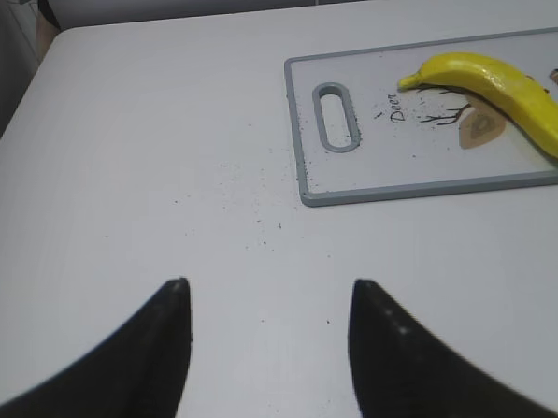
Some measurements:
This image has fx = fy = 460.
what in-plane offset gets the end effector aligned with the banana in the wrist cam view 22.0 cm to the right / 1.9 cm up.
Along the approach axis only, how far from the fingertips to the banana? Approx. 37.9 cm.
